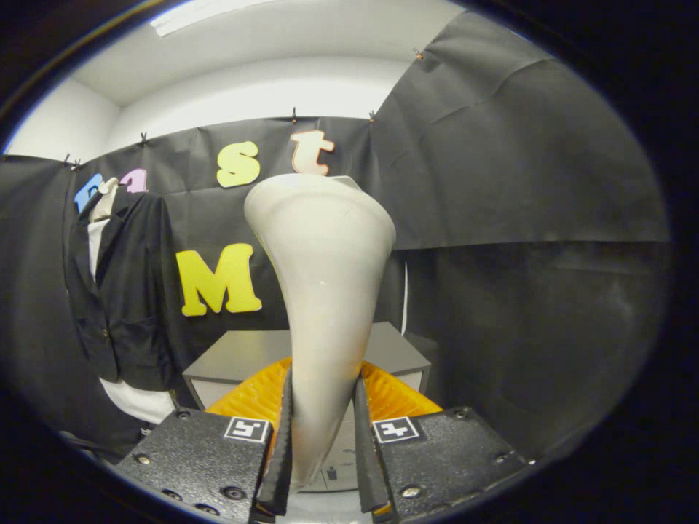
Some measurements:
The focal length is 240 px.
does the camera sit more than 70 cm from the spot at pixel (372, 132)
Yes

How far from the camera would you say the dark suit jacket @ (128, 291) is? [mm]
Approximately 377 mm.

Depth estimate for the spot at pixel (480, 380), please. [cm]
It's about 48.9 cm away.

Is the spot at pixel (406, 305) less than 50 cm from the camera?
No

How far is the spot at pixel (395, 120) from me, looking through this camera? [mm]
The spot at pixel (395, 120) sits about 717 mm away.

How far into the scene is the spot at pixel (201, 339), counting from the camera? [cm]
Estimated at 83.9 cm.

